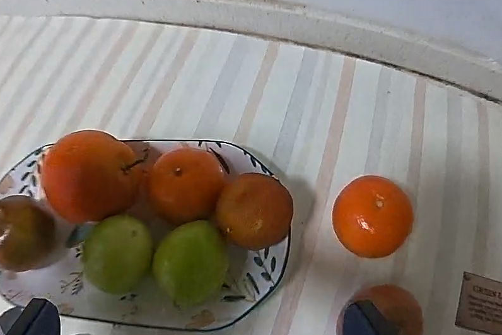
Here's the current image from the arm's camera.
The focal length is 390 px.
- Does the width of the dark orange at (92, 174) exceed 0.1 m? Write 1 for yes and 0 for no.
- 0
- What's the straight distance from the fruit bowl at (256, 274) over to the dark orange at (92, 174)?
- 0.143 m
